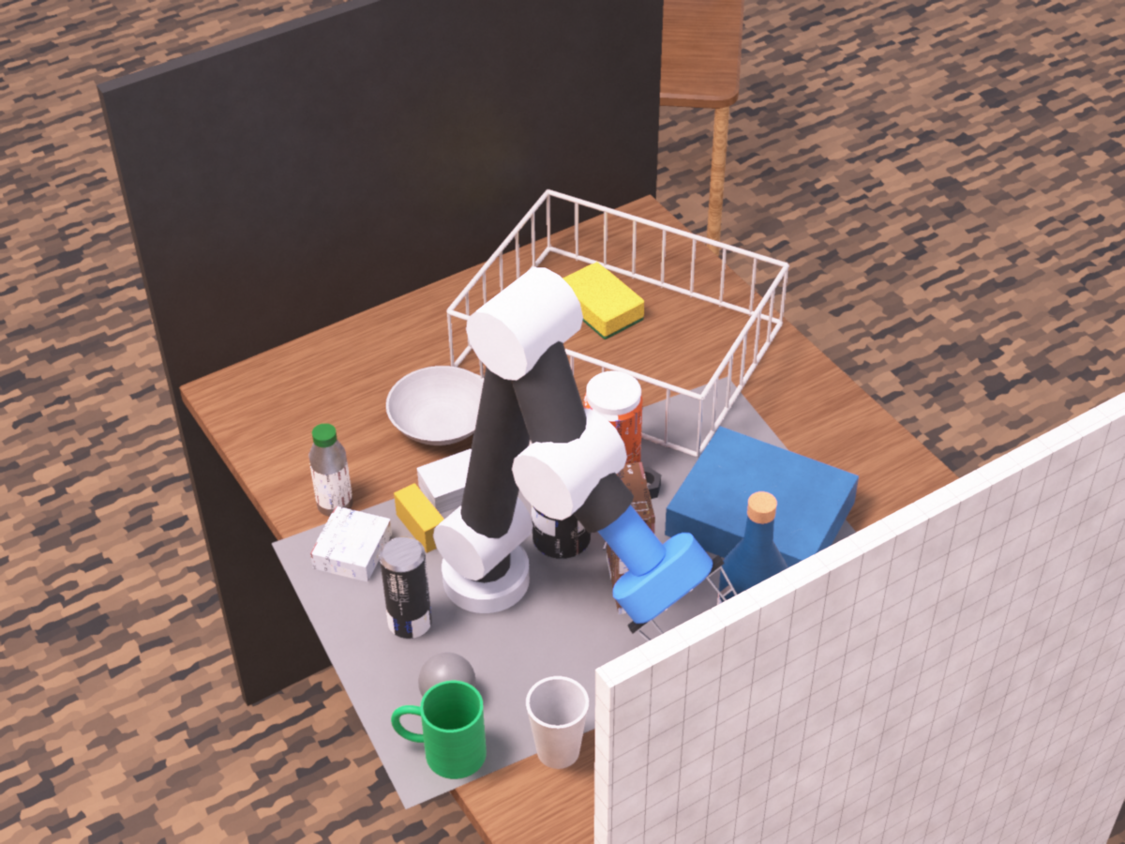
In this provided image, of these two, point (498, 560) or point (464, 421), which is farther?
point (464, 421)

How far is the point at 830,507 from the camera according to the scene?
214.8 cm

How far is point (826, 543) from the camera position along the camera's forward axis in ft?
7.016

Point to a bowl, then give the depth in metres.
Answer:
(436,404), 2.352 metres

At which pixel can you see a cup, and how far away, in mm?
(553,712), 1950 mm

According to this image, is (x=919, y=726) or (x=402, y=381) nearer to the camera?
(x=919, y=726)

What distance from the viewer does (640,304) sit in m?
2.447

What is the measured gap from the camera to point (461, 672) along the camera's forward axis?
196.6 centimetres

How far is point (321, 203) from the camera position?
7.626ft

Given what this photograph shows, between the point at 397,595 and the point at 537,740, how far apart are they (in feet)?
0.802

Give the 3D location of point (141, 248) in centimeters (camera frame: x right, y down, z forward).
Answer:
(-54.0, -22.3, 220.6)

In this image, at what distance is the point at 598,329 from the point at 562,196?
0.209m

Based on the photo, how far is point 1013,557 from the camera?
5.228ft

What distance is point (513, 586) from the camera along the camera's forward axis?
208.8 cm

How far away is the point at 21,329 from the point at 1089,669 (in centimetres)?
245.9

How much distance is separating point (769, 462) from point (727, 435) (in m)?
0.070

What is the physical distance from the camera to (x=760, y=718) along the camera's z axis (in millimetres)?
1510

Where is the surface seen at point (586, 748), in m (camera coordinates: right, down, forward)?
(0.027, 0.373, 1.964)

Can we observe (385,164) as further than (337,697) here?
No
